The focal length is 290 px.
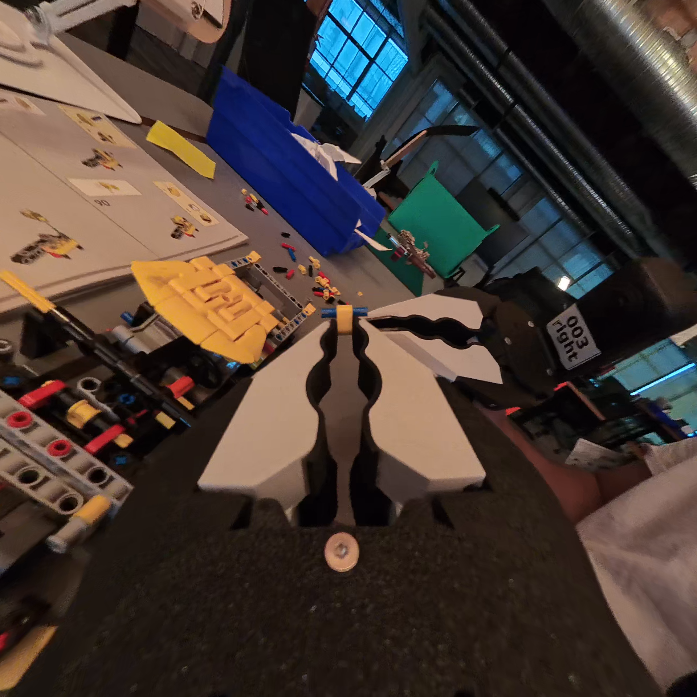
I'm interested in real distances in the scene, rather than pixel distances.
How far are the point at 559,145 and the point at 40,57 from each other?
6632mm

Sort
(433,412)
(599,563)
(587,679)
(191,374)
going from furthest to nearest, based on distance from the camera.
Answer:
(599,563)
(191,374)
(433,412)
(587,679)

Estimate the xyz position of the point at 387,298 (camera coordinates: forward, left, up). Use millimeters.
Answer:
(588, -78, 101)

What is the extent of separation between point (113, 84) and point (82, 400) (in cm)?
48.8

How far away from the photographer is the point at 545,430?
3.647 meters

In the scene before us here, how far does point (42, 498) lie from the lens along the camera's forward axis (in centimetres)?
10.0

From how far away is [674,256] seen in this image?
441.1cm

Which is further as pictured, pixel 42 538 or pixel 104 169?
pixel 104 169

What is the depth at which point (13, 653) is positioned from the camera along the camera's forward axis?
0.086 metres

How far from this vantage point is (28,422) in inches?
4.04

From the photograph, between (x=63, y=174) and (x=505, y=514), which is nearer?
(x=505, y=514)

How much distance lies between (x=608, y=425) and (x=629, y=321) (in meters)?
4.149

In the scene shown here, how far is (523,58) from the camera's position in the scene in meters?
4.073

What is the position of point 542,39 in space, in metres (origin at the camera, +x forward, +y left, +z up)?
(3.779, -2.507, 3.994)

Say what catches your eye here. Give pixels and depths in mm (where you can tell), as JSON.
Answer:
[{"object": "open instruction booklet", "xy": [75, 196], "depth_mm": 216}, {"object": "thin blue pin", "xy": [330, 313]}, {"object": "half-built yellow car", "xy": [211, 305], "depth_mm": 146}, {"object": "grey table", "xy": [233, 196], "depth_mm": 408}]

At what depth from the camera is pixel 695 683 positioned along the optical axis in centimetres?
16.7

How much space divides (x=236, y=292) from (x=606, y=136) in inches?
240.10

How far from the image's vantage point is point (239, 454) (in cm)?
7.0
